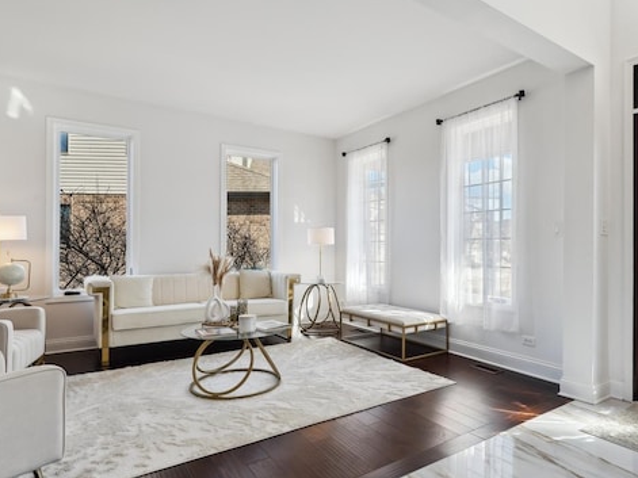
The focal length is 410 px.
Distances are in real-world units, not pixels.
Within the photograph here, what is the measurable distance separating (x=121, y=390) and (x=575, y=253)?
3784 mm

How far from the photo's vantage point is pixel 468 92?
4348mm

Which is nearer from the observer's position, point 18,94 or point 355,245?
point 18,94

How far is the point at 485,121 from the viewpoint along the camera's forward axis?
160 inches

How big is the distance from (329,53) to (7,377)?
3351mm

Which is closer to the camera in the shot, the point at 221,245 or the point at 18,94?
the point at 18,94

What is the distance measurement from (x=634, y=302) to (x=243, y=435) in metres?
2.99

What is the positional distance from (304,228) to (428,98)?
272 centimetres

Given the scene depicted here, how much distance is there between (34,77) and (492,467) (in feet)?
18.1

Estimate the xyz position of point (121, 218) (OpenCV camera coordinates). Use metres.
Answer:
(-2.41, -0.25, 5.40)

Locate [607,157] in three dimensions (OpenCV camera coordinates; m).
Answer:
(2.24, -0.63, 3.02)

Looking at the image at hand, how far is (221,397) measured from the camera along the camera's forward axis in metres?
3.20

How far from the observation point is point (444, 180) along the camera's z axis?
4.46 meters

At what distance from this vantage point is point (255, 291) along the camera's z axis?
5619 millimetres

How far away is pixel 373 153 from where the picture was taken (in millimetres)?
5769

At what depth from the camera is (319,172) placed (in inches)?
262

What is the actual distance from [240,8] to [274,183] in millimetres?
3292

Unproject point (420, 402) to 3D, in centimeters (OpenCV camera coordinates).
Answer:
(78, 124, 305)

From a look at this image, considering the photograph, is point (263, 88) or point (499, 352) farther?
point (263, 88)

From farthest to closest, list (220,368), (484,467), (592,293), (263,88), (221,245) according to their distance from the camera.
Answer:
(221,245) > (263,88) > (220,368) > (592,293) > (484,467)

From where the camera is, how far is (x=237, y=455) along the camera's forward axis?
2383mm

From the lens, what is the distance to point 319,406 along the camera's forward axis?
9.95ft

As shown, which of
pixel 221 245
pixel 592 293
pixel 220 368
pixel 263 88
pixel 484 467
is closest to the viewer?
pixel 484 467
